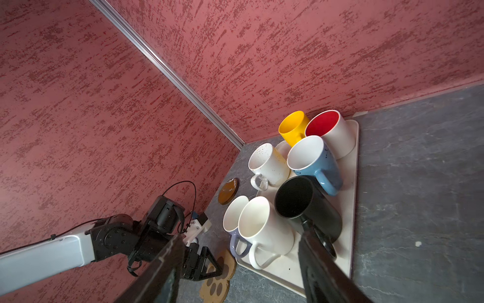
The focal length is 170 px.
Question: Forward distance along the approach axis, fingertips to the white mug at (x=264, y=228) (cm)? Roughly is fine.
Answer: 14cm

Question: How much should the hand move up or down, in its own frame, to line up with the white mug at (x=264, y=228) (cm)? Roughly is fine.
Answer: down by 16cm

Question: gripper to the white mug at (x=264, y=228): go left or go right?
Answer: right

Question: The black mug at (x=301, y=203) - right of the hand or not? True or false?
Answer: true

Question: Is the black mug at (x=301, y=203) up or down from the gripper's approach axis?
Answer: down

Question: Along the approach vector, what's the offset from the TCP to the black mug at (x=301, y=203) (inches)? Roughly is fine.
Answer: 8in

